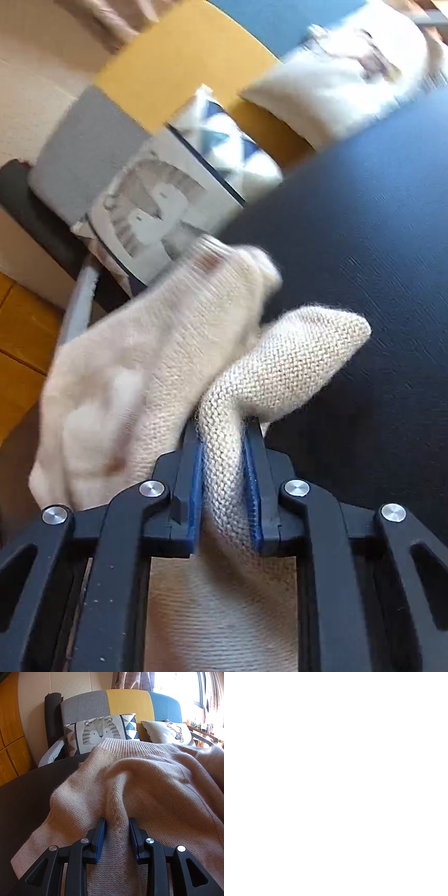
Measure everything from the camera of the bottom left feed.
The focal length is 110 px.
Work out whether point (97, 702) or the beige sweater at (153, 782) is the more distant one.
=> point (97, 702)
Report the depth difference of point (104, 713) with respect to point (106, 806).
=> 55.2 cm
the camera and point (50, 778) more than 10 cm apart? Reply YES or NO.
=> YES
Give the 3D distance separating point (50, 778) and the beige sweater at (153, 782).
=> 23.3 cm
Point (68, 854) — depth?
=> 6.3 cm
Are the camera and point (157, 843) separated by more than 9.5 cm? Reply YES or NO.
=> NO
the depth at point (75, 790)?
=> 14.0 cm
